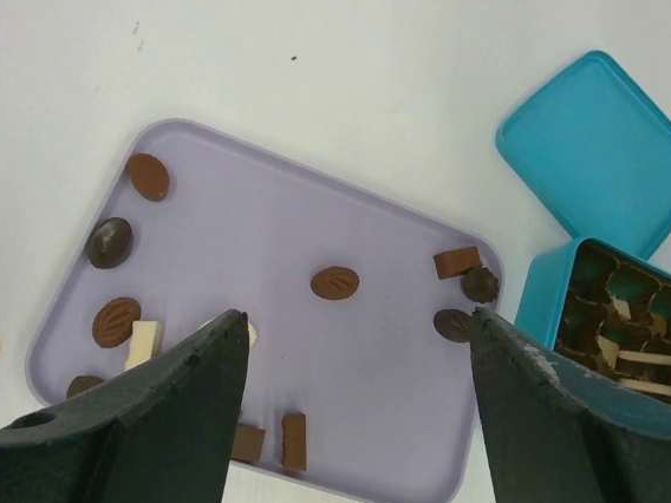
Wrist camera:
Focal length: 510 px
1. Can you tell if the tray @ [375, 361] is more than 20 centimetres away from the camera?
Yep
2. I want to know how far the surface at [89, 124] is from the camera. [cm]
38.7 centimetres
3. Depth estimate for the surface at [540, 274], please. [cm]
41.3 centimetres
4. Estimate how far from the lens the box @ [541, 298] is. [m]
0.396 metres
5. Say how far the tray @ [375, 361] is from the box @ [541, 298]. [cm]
14.2 centimetres
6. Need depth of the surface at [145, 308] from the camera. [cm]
36.0 centimetres
